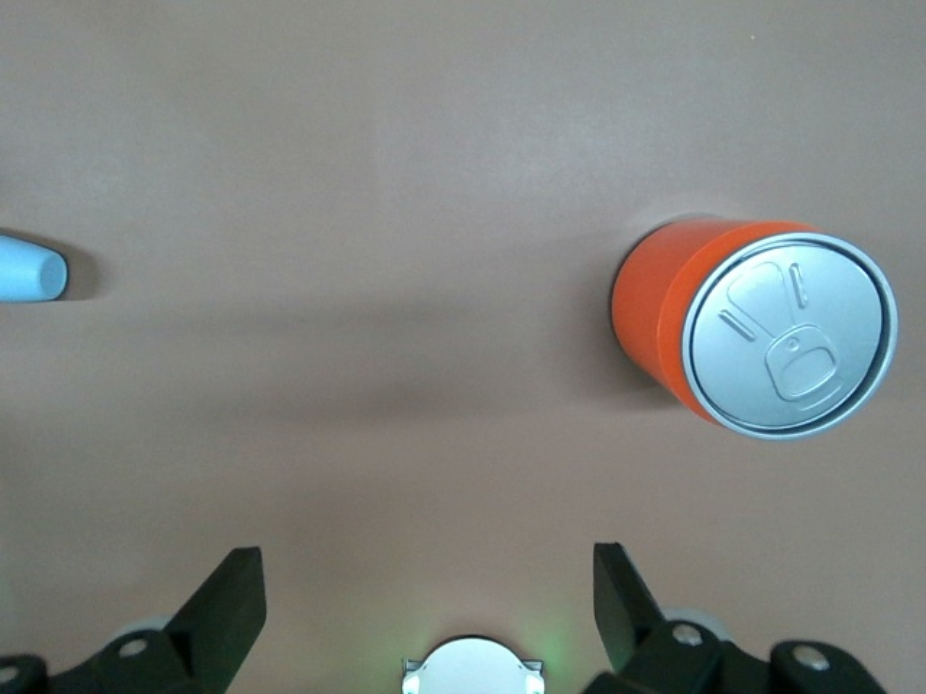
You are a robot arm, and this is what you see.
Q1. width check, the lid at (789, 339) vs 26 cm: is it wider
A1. Nope

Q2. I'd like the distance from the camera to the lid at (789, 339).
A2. 431 mm

